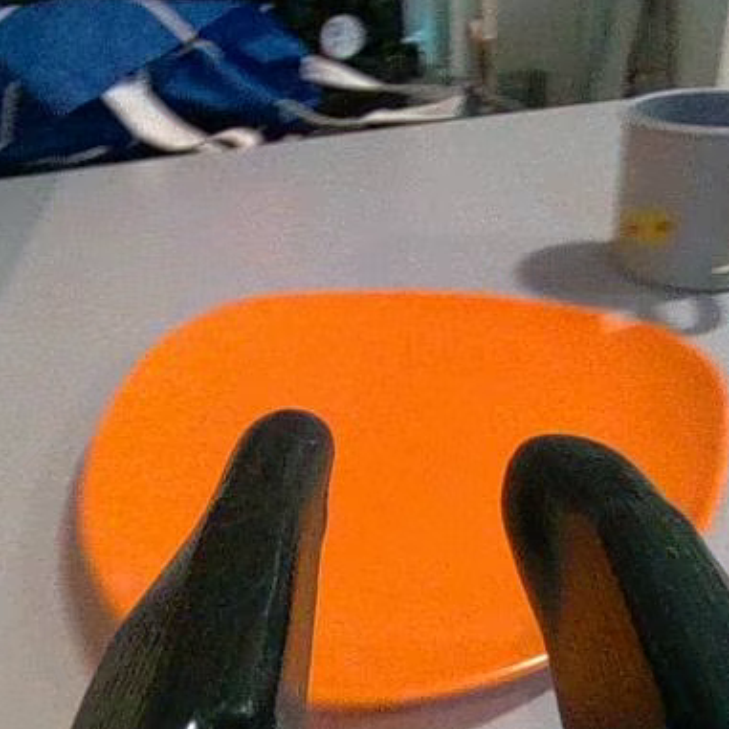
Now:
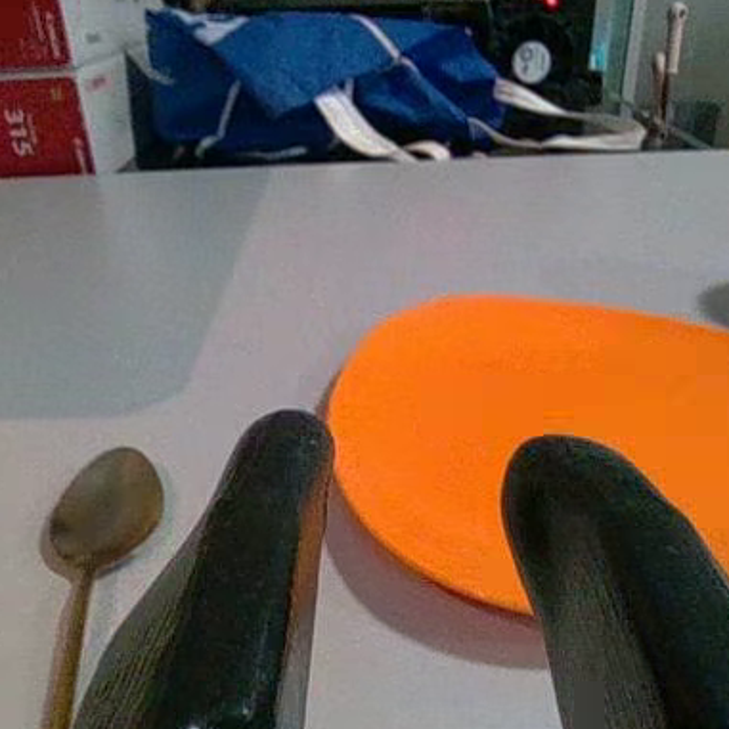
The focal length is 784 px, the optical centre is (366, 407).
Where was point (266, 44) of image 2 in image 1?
[39, 36]
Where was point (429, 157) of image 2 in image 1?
[237, 145]
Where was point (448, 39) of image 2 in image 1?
[247, 17]
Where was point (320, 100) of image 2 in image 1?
[110, 93]
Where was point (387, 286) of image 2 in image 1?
[181, 293]
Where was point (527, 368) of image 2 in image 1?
[332, 371]
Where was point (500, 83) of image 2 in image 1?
[307, 60]
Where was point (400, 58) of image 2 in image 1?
[193, 41]
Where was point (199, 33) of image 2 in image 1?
out of view
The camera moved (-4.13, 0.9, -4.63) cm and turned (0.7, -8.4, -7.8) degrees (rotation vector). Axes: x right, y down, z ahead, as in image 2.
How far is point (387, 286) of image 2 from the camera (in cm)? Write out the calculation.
Match in image 1: (181, 293)
Lens distortion: small
With the camera's turn undone = (181, 293) rotated by (-0.7, 8.4, 7.8) degrees = (315, 289)
Shift in x = 315 - 387 = -72 px
Pixels from centre = 315 - 366 = -51 px
Depth = (focal length · move right - pixels from centre · move ahead) / shift = (784 · (-4.13) - (-51) · (-4.63)) / (-72) = (-3237.92 - 236.13) / (-72) = -3474.05 / (-72) = 48.3 cm
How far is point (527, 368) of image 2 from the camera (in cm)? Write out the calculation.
Match in image 1: (332, 371)
Lens distortion: small
With the camera's turn undone = (332, 371) rotated by (-0.7, 8.4, 7.8) degrees = (451, 384)
Shift in x = 451 - 527 = -76 px
Pixels from centre = 451 - 366 = 85 px
Depth = (focal length · move right - pixels from centre · move ahead) / shift = (784 · (-4.13) - 85 · (-4.63)) / (-76) = (-3237.92 - (-393.55)) / (-76) = -2844.37 / (-76) = 37.4 cm
